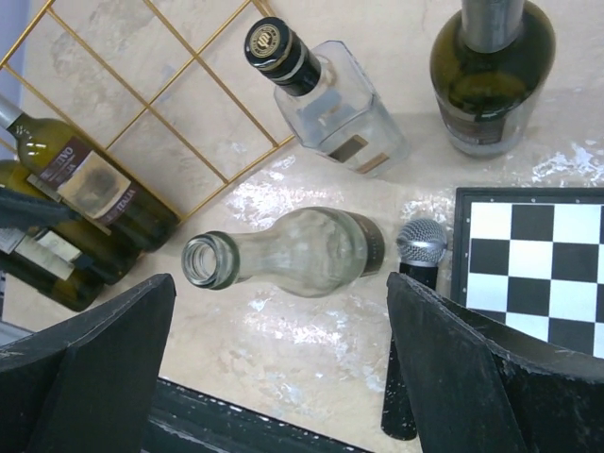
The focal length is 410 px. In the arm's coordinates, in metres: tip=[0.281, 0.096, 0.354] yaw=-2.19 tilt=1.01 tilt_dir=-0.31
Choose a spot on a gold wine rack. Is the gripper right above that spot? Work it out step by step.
Gold wine rack: at (230, 179)
Going straight down, the gripper lands at: (416, 290)
Gap right in the picture ≈ -0.229 m
Gap up in the picture ≈ 0.145 m
Picture right, in the arm's axes = (cos(yaw), sin(yaw)) = (cos(-2.19), sin(-2.19)) = (-0.580, -0.814)
Picture up, in the arm's axes = (-sin(yaw), cos(yaw)) = (0.814, -0.580)
Move = gap right * picture right + gap up * picture up = -0.229 * (-0.580, -0.814) + 0.145 * (0.814, -0.580) = (0.251, 0.102) m
Goal = tip + move = (0.281, 0.096) + (0.251, 0.102) = (0.532, 0.198) m
Distance to move = sqrt(0.251^2 + 0.102^2) = 0.271 m
Lined up (within 0.02 m)? 0.271 >= 0.02, so no
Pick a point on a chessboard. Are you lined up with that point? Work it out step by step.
Chessboard: at (563, 255)
Going straight down, the gripper lands at: (416, 290)
Gap right in the picture ≈ 0.137 m
Gap up in the picture ≈ 0.033 m
Picture right, in the arm's axes = (cos(yaw), sin(yaw)) = (cos(-2.19), sin(-2.19)) = (-0.580, -0.814)
Picture up, in the arm's axes = (-sin(yaw), cos(yaw)) = (0.814, -0.580)
Move = gap right * picture right + gap up * picture up = 0.137 * (-0.580, -0.814) + 0.033 * (0.814, -0.580) = (-0.053, -0.131) m
Goal = tip + move = (0.281, 0.096) + (-0.053, -0.131) = (0.228, -0.035) m
Distance to move = sqrt((-0.053)^2 + (-0.131)^2) = 0.141 m
Lined up (within 0.02 m)? 0.141 >= 0.02, so no
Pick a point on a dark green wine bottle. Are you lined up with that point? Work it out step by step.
Dark green wine bottle: at (66, 160)
Going straight down, the gripper lands at: (416, 290)
Gap right in the picture ≈ -0.360 m
Gap up in the picture ≈ 0.150 m
Picture right, in the arm's axes = (cos(yaw), sin(yaw)) = (cos(-2.19), sin(-2.19)) = (-0.580, -0.814)
Picture up, in the arm's axes = (-sin(yaw), cos(yaw)) = (0.814, -0.580)
Move = gap right * picture right + gap up * picture up = -0.360 * (-0.580, -0.814) + 0.150 * (0.814, -0.580) = (0.331, 0.206) m
Goal = tip + move = (0.281, 0.096) + (0.331, 0.206) = (0.612, 0.302) m
Distance to move = sqrt(0.331^2 + 0.206^2) = 0.390 m
Lined up (within 0.02 m)? 0.390 >= 0.02, so no
